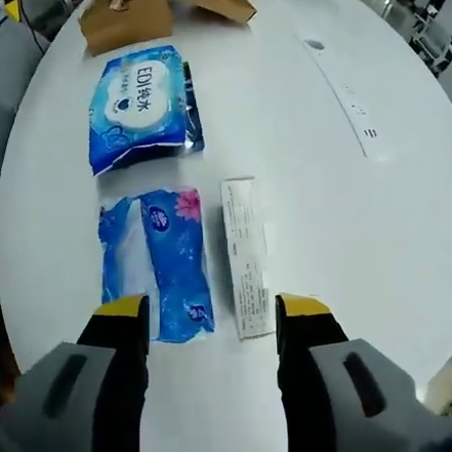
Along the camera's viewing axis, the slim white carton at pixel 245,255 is 6 inches out.
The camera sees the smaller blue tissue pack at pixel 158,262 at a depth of 6 inches.
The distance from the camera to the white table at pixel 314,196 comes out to 9 inches.
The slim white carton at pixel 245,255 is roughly 1 inch across.
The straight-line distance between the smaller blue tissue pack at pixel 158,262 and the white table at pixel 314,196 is 7 inches.
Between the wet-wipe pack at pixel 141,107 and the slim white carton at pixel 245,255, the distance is 7 inches.
